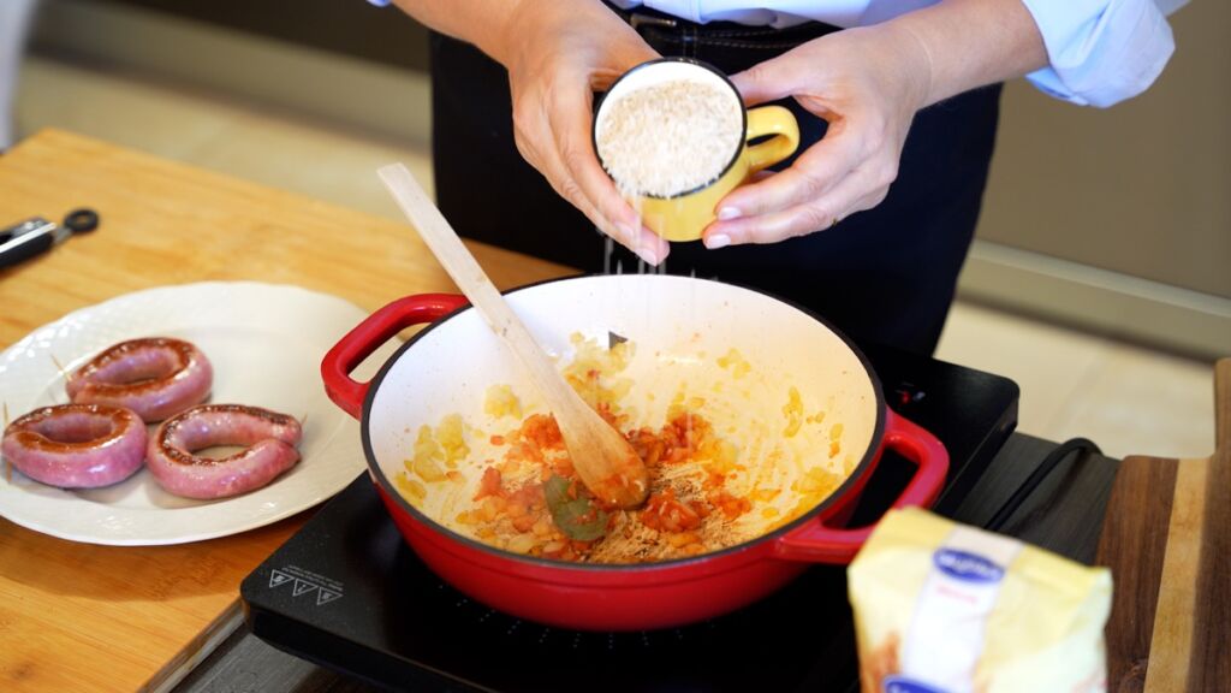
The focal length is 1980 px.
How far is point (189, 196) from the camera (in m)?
1.50
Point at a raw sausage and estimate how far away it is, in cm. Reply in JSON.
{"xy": [221, 431], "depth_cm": 120.5}
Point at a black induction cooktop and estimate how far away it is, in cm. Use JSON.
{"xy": [500, 651], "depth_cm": 101.9}
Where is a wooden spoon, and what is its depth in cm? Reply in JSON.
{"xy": [563, 401], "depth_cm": 114.4}
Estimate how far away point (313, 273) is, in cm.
140.4
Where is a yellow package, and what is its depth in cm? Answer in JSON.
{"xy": [973, 611], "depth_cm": 82.2}
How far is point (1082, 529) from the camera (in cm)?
118.6
